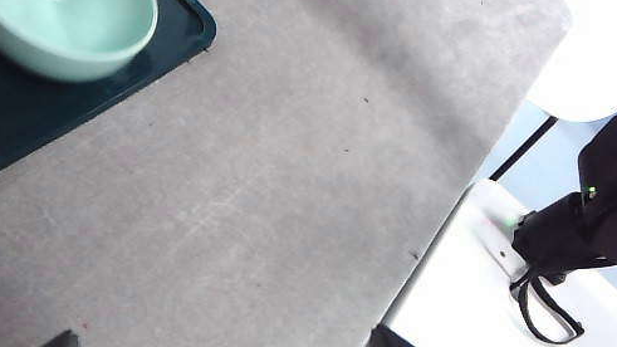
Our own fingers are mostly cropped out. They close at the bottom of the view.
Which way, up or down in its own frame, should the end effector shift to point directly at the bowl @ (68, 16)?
up
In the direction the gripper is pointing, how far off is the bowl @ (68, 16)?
approximately 0.34 m
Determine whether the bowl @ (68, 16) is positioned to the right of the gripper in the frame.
no
